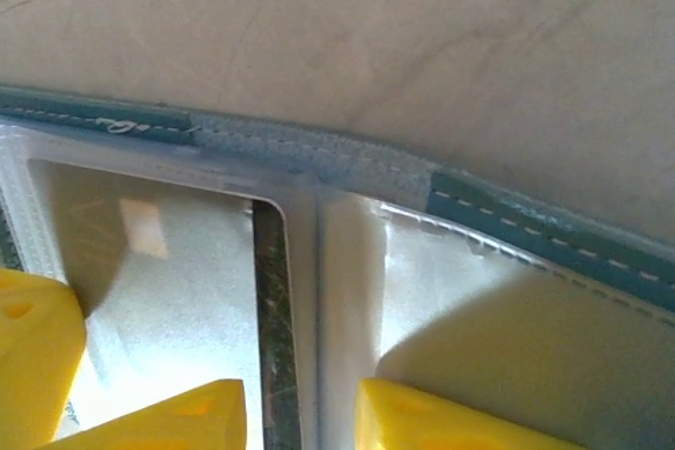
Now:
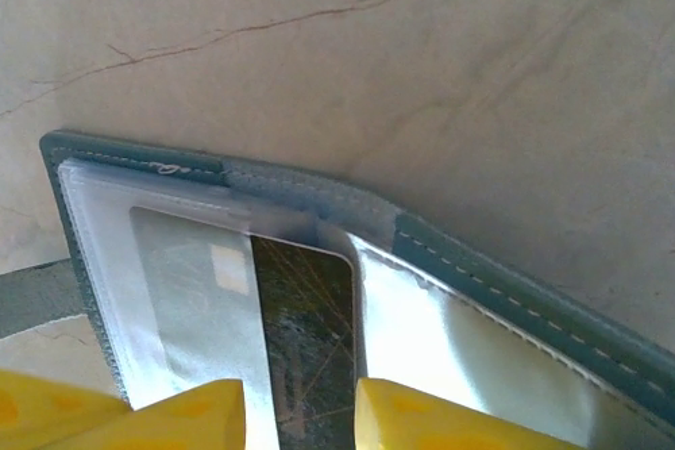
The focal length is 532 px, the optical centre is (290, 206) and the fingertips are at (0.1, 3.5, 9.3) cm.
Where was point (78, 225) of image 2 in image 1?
[8, 199]
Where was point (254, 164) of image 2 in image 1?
[230, 118]
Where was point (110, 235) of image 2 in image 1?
[48, 211]
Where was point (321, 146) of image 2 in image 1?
[319, 94]
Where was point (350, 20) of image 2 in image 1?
out of view
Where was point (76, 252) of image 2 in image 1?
[5, 233]
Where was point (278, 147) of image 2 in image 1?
[263, 97]
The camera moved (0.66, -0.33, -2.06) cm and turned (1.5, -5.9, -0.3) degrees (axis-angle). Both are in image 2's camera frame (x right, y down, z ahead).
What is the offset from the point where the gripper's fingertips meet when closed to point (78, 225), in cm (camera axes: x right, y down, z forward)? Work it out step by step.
Same point in image 1: (8, 199)
Lens distortion: small
With the camera's turn undone = (8, 199) rotated by (-1.5, 5.9, 0.3) degrees = (75, 212)
Parallax in y = 212 - 225 = -13 px
Pixels from centre = 212 - 206 = 6 px
Depth = (focal length * move down - pixels from centre * move ahead) / parallax = (532 * (-0.33) - 6 * (-2.06)) / (-13) = (-175.56 - (-12.36)) / (-13) = -163.2 / (-13) = 12.6 cm
Right of the camera = (x - centre x) * depth / focal length = (78 - 290) * 12.6 / 532 = -5.0 cm
Down from the camera = (y - centre y) * depth / focal length = (225 - 206) * 12.6 / 532 = 0.5 cm
From the fingertips = (right, down, depth) - fingertips = (-5.0, 0.5, 12.6) - (0.1, 3.5, 9.3) = (-5.1, -3.0, 3.3) cm
Between the fingers? no
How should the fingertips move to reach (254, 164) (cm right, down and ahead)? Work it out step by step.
Same point in image 1: (230, 118)
Lens distortion: small
With the camera's turn undone = (230, 118) rotated by (-1.5, 5.9, 0.3) degrees = (286, 133)
Parallax in x = 286 - 254 = 32 px
Pixels from centre = 286 - 290 = -4 px
Depth = (focal length * move right - pixels from centre * move ahead) / parallax = (532 * 0.66 - (-4) * (-2.06)) / 32 = (351.12 - 8.24) / 32 = 342.88 / 32 = 10.7 cm
Right of the camera = (x - centre x) * depth / focal length = (254 - 290) * 10.7 / 532 = -0.7 cm
Down from the camera = (y - centre y) * depth / focal length = (164 - 206) * 10.7 / 532 = -0.8 cm
From the fingertips = (right, down, depth) - fingertips = (-0.7, -0.8, 10.7) - (0.1, 3.5, 9.3) = (-0.8, -4.3, 1.4) cm
Between the fingers? no
